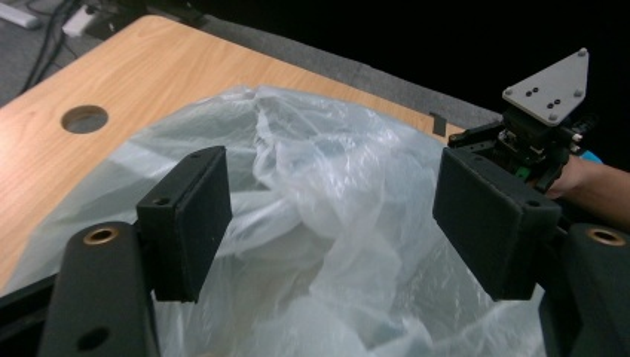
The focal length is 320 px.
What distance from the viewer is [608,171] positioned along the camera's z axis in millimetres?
354

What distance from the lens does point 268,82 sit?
492mm

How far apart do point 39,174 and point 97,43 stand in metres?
1.394

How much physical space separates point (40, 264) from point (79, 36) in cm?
155.6

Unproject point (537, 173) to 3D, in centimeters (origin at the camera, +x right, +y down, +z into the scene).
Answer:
(21.1, -0.5, 30.4)

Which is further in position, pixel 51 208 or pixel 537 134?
pixel 51 208

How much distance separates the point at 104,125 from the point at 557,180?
513mm

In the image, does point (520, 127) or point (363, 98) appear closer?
point (520, 127)

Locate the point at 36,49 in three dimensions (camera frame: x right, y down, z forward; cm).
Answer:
(-113.8, -52.6, 130.9)

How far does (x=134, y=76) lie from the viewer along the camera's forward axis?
0.447 meters

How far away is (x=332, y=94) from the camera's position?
0.500 metres

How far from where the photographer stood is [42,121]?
37.5 cm

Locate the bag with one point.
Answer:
[320, 223]

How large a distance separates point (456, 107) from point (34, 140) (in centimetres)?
163.5

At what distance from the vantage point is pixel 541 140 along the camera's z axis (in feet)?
0.916

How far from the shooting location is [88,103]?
0.403m

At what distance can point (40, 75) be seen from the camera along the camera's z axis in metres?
1.236

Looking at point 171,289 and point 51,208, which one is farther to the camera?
point 51,208
